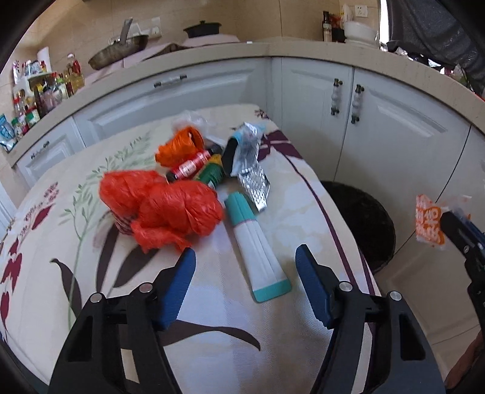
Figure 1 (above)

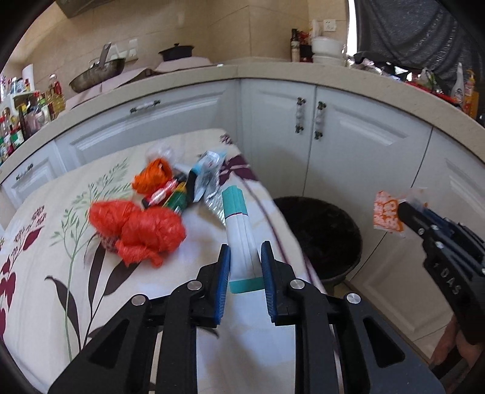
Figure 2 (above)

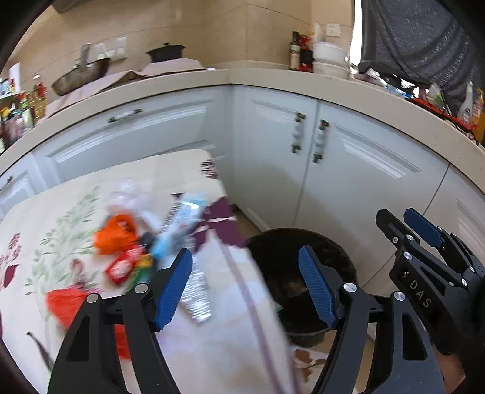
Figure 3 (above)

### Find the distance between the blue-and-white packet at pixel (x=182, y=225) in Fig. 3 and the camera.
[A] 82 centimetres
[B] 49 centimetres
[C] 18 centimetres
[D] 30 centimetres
C

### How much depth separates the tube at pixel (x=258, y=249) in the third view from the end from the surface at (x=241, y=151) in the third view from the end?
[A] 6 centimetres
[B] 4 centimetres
B

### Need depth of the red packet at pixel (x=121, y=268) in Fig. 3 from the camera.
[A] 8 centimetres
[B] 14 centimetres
B

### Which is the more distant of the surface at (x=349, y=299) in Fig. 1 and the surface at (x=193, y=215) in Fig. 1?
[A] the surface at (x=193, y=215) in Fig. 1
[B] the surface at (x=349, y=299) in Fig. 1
A

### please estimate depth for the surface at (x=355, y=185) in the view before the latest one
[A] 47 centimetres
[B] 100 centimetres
A

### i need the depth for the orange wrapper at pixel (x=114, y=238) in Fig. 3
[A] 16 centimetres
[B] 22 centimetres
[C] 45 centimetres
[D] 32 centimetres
A

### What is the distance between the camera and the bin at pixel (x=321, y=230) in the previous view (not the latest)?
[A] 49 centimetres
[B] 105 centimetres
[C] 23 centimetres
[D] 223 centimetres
A

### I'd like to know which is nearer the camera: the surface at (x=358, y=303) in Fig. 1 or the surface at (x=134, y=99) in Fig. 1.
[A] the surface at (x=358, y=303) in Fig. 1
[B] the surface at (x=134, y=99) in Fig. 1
A

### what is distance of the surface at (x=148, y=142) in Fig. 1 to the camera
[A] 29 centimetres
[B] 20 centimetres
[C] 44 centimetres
A

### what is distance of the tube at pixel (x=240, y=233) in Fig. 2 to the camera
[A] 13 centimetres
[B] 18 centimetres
A

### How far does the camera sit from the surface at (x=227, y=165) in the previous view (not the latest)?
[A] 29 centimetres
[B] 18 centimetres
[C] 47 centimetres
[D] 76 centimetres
A

